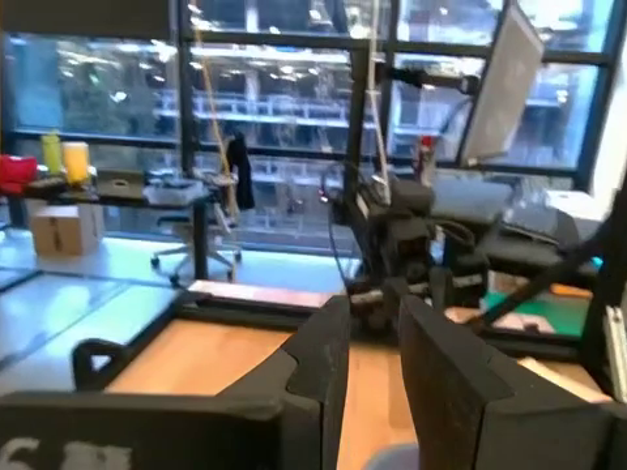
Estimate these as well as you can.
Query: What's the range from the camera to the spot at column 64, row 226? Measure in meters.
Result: It's roughly 3.270 m from the lens.
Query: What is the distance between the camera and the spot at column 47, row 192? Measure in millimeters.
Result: I'd say 2015 mm.
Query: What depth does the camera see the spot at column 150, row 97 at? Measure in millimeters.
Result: Somewhere near 3504 mm.
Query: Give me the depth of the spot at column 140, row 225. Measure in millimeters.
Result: 3582 mm or so.
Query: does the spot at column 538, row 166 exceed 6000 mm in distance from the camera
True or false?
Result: false
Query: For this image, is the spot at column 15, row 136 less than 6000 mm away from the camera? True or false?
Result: true
